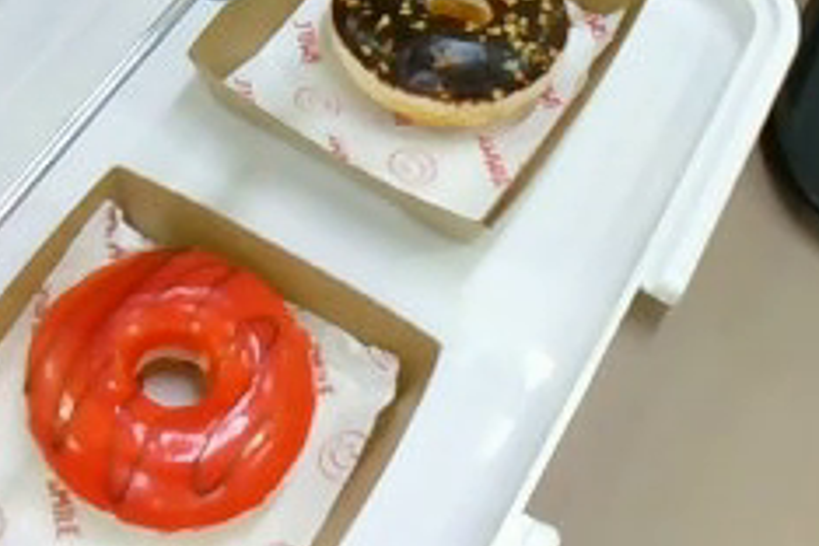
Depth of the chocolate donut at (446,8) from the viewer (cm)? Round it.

Roughly 49 cm.

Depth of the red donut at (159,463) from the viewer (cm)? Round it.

Roughly 37 cm.

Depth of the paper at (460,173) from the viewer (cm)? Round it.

Roughly 48 cm.

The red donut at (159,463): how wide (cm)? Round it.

It measures about 9 cm.

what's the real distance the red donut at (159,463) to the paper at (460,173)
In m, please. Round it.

Approximately 0.17 m.

